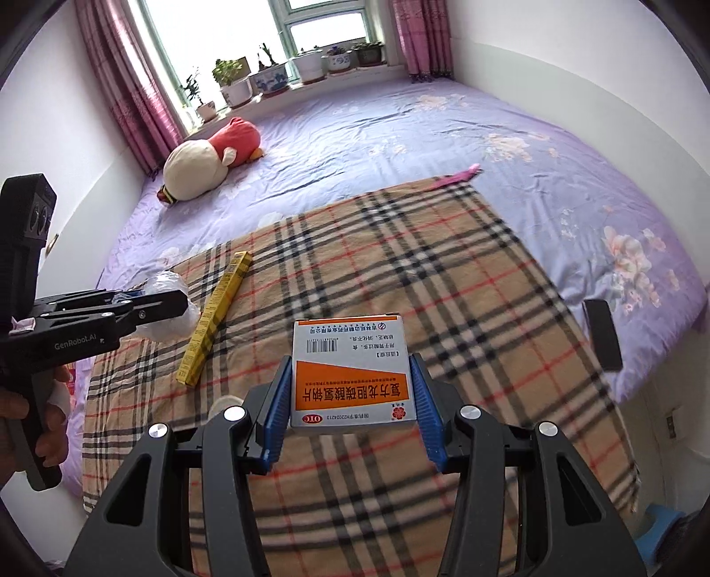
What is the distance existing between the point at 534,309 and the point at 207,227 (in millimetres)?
962

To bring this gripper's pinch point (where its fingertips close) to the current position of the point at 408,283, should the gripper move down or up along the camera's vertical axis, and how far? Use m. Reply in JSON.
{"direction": "up", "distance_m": 0.044}

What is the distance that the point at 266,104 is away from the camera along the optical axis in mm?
1352

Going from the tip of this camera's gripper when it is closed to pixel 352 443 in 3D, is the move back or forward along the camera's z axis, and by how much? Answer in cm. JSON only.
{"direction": "forward", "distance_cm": 3.1}

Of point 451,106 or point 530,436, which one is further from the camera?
point 451,106

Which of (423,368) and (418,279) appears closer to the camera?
(423,368)

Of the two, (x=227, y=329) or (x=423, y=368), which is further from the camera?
(x=227, y=329)

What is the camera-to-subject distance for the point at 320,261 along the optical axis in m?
0.266

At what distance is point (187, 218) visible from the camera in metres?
0.920

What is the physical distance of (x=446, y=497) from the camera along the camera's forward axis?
0.410 ft

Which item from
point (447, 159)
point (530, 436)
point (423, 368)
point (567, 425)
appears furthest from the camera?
point (447, 159)

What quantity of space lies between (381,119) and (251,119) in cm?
89.8

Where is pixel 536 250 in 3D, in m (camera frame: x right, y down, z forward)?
(0.413, -0.094, 0.513)

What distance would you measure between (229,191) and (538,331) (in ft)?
3.649

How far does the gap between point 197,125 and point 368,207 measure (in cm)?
184.5

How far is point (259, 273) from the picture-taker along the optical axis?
0.907 ft

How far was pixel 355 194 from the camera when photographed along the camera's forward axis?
74.1 centimetres

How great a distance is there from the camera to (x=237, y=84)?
1.196 meters

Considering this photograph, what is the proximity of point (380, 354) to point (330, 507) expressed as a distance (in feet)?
0.386

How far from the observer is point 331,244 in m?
0.277

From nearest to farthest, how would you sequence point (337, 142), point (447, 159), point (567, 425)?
1. point (567, 425)
2. point (447, 159)
3. point (337, 142)

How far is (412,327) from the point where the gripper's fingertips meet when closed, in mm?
84

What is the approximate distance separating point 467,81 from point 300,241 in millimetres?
1716

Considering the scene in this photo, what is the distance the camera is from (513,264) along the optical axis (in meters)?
0.212

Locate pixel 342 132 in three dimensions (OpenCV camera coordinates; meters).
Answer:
(-0.051, -0.712, 1.064)

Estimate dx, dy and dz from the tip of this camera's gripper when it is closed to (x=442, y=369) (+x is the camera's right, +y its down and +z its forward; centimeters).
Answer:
(6.0, 1.7, 4.7)

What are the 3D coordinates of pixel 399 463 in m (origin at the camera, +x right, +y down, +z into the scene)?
(0.028, 0.107, 0.146)
